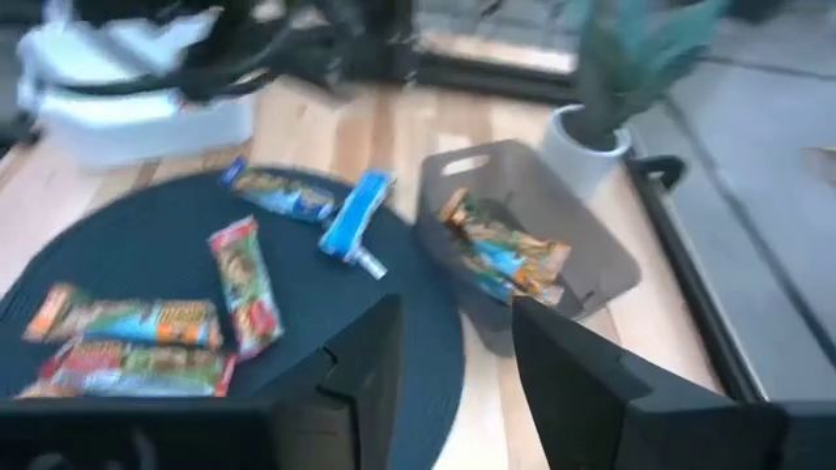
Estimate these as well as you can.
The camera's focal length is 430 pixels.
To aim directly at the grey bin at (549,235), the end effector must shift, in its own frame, down.
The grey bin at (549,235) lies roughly 368 millimeters from the fingertips.
